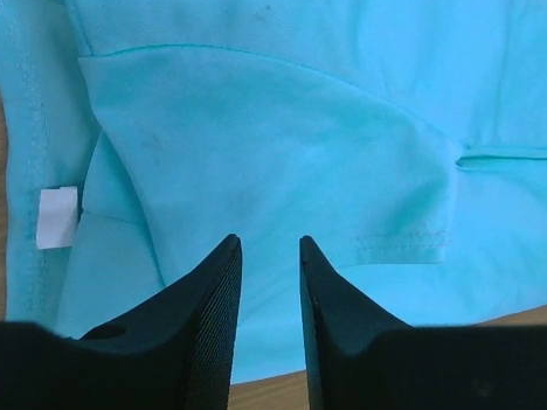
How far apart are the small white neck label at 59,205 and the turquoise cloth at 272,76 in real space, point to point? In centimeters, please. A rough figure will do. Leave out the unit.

10

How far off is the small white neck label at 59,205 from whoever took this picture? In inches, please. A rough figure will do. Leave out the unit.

7

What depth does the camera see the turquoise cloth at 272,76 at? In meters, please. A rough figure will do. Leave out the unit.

0.19

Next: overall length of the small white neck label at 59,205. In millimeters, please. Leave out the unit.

23

